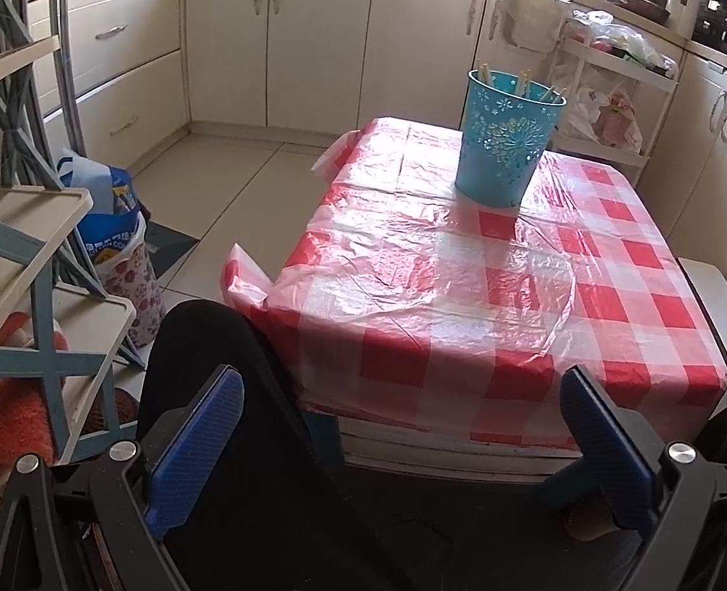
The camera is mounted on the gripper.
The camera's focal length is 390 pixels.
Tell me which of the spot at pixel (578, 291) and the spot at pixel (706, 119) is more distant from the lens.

The spot at pixel (706, 119).

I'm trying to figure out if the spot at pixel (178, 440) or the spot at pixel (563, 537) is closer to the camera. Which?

The spot at pixel (178, 440).

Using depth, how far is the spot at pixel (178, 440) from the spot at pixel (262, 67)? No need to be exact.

151 centimetres.

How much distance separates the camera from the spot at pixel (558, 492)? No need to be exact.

58 centimetres.

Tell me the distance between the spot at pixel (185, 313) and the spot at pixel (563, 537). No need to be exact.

71 centimetres.

